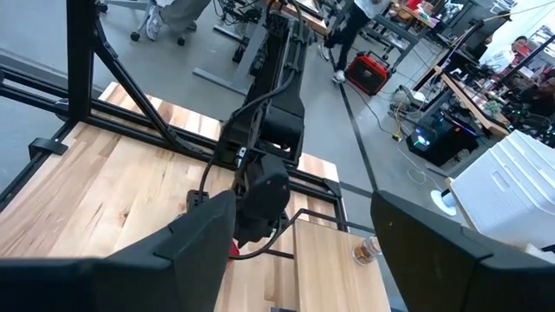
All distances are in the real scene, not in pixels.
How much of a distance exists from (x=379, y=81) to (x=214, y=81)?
2.182 metres

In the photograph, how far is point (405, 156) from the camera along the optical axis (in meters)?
2.987

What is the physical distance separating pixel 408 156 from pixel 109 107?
295.2 cm

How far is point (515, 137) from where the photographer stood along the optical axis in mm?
1046

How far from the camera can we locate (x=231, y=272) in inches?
23.01

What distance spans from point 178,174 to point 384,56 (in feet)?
14.055

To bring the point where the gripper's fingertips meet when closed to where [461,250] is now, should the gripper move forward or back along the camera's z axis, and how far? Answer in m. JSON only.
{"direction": "back", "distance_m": 0.046}

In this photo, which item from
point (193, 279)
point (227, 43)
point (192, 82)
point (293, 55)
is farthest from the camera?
point (227, 43)

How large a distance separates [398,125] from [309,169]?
9.500 feet

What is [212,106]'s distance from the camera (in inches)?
82.67

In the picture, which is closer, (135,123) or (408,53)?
(135,123)

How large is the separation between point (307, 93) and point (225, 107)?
1.078 m

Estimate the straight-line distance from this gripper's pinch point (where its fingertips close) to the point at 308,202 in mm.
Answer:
731

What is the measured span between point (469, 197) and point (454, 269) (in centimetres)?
130.8

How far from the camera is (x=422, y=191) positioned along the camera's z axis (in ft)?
8.784

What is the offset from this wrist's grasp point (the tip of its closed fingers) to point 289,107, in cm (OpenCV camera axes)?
(0.8, -9.0, 31.4)

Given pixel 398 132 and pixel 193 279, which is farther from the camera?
pixel 398 132

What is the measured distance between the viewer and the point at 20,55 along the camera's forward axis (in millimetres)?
1584

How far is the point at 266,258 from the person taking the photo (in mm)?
644

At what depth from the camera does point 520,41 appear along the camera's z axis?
3.235 m

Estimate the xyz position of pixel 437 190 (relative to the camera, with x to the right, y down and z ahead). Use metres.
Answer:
(1.585, 0.347, 2.785)

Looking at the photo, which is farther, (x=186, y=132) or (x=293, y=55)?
(x=186, y=132)

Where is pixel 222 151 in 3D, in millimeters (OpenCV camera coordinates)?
(-141, -10, 738)

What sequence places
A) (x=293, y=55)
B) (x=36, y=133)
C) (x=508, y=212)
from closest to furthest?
1. (x=293, y=55)
2. (x=36, y=133)
3. (x=508, y=212)

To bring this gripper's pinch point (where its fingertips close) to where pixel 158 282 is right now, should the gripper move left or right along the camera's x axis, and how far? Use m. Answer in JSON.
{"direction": "left", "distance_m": 0.032}

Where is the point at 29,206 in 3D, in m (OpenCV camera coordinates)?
(-0.432, 0.091, 0.493)

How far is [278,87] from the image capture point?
0.427 m
